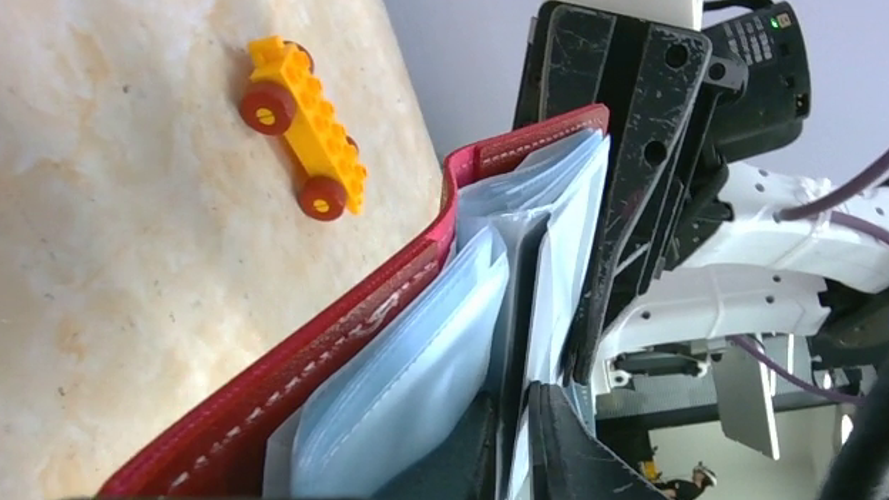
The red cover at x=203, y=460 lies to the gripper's left.
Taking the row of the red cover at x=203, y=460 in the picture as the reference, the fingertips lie above it.
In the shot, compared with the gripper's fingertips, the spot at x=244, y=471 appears lower.
